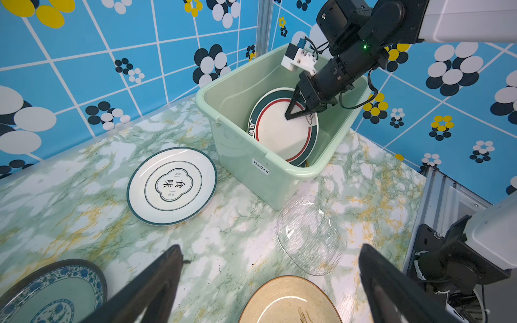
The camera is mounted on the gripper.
Need to know: does aligning with the blue-patterned plate at (58, 295) require a leftward move of the jaws?
yes
Need to know: does aligning with the white plate at (171, 186) require a leftward move of the jaws?
yes
Need to know: does aligning with the plastic bin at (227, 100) require a leftward move of the jaws?
yes
How far ahead, along the approach direction, is the blue-patterned plate at (58, 295) from the gripper fingers? A rough figure will do.
around 10 cm
Along the approach axis only, how far from the fingertips to the white plate at (171, 186)? A rough figure will do.
around 27 cm
Does the robot need to move its hand up or down, as its camera sees things, to point at the blue-patterned plate at (58, 295)?
down
After a 20 cm push forward along its pointing axis, is the end effector still shy of the plastic bin?
yes
